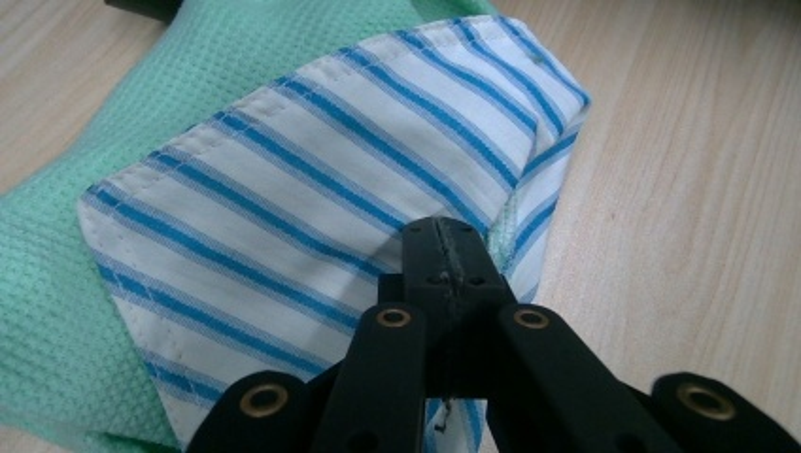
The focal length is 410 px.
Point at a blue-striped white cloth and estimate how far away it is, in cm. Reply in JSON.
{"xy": [418, 127], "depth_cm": 10.3}
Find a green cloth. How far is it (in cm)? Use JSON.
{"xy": [78, 397], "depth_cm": 8.3}
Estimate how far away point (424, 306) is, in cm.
7.7
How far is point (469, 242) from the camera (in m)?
0.093
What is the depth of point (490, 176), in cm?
10.9
